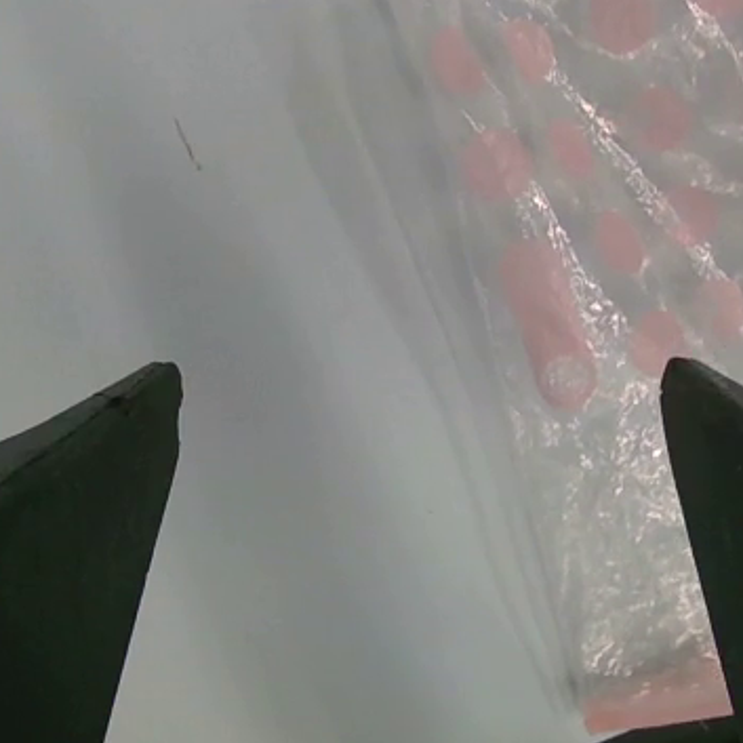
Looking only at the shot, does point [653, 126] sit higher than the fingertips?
yes
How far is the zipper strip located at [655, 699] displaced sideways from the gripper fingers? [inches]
right: 4.1 inches
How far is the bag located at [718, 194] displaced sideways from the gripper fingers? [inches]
right: 5.0 inches
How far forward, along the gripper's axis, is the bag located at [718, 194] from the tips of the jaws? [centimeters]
about 16.2 centimeters
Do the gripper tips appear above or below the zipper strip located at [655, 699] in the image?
above
